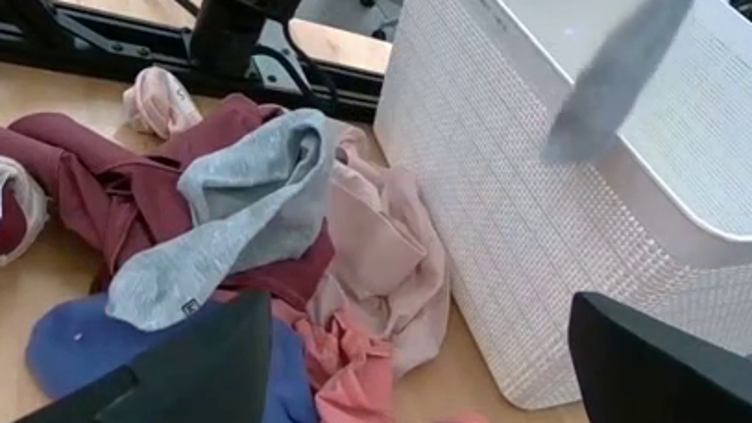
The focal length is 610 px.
distance camera to the grey sock at (241, 207) - 34 cm
required lateral move for the grey sock at (241, 207) - Left
